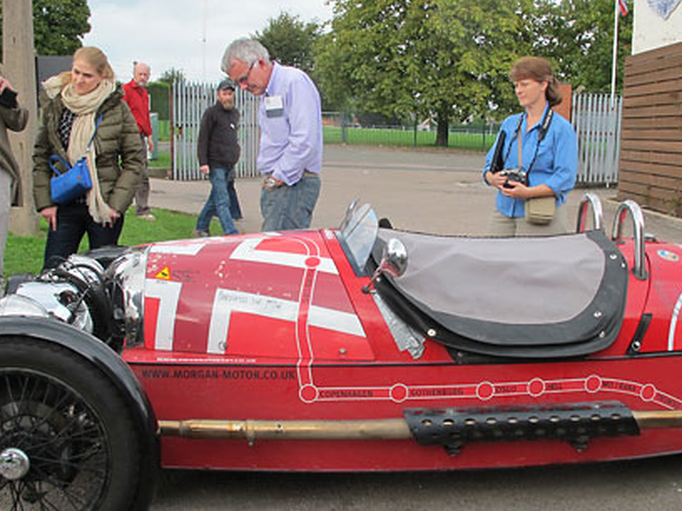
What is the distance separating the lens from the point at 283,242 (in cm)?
345

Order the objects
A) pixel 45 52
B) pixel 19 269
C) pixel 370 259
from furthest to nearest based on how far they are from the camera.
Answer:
1. pixel 45 52
2. pixel 19 269
3. pixel 370 259

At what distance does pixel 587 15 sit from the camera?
41.8 m

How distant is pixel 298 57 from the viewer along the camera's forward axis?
6993cm

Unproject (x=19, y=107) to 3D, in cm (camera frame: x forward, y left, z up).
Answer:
(456, 178, 82)

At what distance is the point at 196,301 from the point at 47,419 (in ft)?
2.21

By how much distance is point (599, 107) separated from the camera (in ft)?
57.6

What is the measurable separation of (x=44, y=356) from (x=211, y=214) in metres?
6.79

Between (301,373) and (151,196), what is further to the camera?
(151,196)

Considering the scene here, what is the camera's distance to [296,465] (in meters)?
3.06

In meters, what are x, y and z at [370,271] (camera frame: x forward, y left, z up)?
(3.21, -0.12, -0.06)

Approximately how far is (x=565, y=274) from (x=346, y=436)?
1129 millimetres

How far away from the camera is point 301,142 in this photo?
203 inches

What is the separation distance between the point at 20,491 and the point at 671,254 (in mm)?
2772

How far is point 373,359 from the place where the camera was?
3.04 metres

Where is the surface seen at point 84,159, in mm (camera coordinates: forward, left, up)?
(4675, 1459, 547)

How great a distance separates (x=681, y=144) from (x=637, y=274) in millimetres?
9121

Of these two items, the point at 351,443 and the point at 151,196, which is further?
the point at 151,196

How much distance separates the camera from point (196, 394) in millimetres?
3028

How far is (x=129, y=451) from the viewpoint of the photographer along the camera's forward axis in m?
2.70

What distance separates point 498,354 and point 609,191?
1478 cm

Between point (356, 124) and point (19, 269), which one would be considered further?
point (356, 124)

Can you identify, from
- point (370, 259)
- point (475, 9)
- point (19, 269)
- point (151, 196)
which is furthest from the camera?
point (475, 9)
